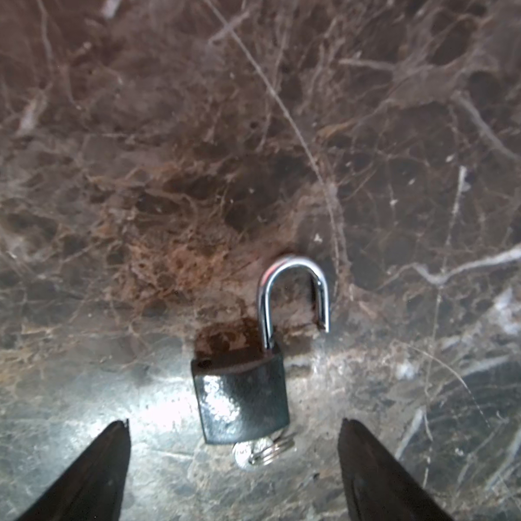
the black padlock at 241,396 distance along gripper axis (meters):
0.01
